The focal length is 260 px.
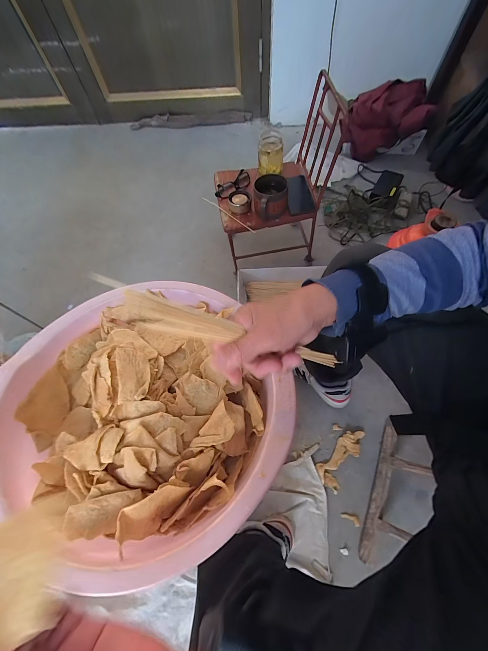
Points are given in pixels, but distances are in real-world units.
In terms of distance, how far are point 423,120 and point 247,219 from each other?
3.298ft

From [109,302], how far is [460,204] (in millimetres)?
1240

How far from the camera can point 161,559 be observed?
0.25 m

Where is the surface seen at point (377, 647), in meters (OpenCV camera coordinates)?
(0.115, 0.277, 0.221)

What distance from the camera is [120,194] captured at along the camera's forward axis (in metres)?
1.12

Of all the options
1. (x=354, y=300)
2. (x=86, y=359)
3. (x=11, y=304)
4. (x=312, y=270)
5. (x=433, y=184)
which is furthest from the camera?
(x=433, y=184)

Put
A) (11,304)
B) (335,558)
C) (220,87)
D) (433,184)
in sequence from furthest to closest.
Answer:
1. (220,87)
2. (433,184)
3. (11,304)
4. (335,558)

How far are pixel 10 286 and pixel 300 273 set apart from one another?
1.09 m

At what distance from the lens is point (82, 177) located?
1.18m

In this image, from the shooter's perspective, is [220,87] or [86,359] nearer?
[86,359]

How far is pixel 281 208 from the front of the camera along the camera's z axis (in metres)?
0.70

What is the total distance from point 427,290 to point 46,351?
0.52 meters

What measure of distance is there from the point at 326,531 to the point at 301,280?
0.68 meters

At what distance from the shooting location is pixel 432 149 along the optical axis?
80.9 centimetres

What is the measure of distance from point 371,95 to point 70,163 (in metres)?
1.39

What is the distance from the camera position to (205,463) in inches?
13.17

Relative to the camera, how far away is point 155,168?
118.7cm

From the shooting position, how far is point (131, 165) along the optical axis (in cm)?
119.5

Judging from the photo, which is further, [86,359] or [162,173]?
[162,173]

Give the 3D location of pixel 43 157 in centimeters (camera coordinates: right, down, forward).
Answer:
(-99.0, -83.2, 127.1)

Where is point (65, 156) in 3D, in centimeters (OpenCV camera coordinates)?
(-87.5, -82.5, 125.6)

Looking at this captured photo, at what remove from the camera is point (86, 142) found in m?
1.30

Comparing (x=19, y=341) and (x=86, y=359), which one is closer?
(x=86, y=359)
